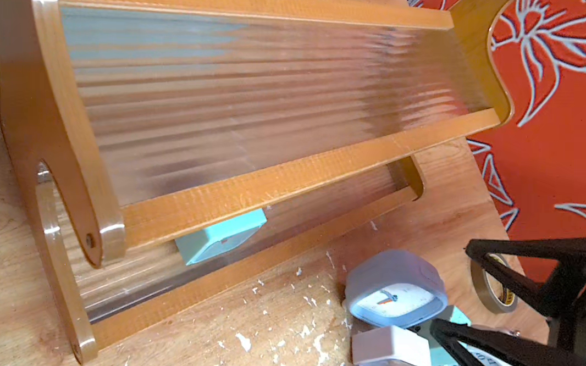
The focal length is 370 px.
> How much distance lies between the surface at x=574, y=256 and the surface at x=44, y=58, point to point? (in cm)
The surface at x=44, y=58 lies at a distance from the surface at x=574, y=256 of about 37.7 cm.
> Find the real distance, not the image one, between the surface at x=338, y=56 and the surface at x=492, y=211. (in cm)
The surface at x=338, y=56 and the surface at x=492, y=211 are 57.8 cm apart.
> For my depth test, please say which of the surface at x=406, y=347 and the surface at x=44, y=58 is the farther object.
Checking the surface at x=406, y=347 against the surface at x=44, y=58, the farther from the camera turns out to be the surface at x=406, y=347.
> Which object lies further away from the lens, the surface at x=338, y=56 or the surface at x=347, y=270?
Seen from the camera, of the surface at x=338, y=56 and the surface at x=347, y=270 the further one is the surface at x=347, y=270.
